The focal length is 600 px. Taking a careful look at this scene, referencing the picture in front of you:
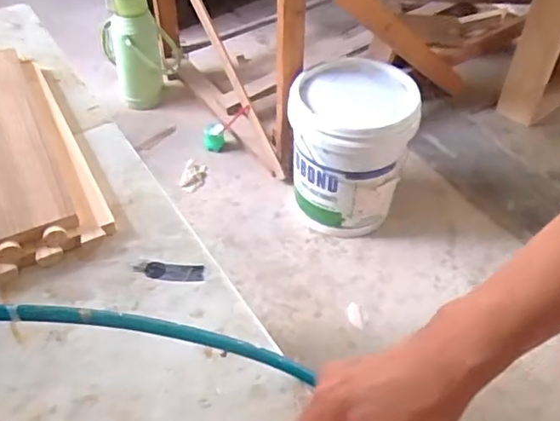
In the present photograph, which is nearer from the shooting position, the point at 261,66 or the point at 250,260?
the point at 250,260

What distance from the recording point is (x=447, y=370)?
0.336 metres

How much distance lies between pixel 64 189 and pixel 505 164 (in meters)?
1.560

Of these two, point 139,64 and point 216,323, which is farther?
point 139,64

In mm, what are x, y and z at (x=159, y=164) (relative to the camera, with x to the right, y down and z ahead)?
(-364, -140, 1790)

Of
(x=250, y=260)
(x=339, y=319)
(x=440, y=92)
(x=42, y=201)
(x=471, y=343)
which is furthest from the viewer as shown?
(x=440, y=92)

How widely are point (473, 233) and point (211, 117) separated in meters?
0.841

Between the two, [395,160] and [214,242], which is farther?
[214,242]

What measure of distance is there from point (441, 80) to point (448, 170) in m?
0.344

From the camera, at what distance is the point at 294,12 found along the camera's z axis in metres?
1.411

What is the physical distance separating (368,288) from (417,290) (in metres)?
0.127

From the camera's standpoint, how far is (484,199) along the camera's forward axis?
1.750 m

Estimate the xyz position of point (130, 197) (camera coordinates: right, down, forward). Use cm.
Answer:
(-14.7, -1.3, 58.0)

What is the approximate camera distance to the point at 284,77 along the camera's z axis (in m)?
1.539

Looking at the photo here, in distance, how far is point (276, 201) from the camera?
166.9 centimetres

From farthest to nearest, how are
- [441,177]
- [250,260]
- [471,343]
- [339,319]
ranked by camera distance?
[441,177], [250,260], [339,319], [471,343]

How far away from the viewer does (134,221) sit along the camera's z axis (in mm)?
557

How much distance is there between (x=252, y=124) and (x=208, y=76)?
35.7 cm

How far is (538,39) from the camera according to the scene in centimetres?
183.6

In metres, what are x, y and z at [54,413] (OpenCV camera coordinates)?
(-0.164, 0.147, 0.429)

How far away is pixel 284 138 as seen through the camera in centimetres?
157.4

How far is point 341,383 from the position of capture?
1.150ft

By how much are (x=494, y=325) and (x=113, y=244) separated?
0.336 metres
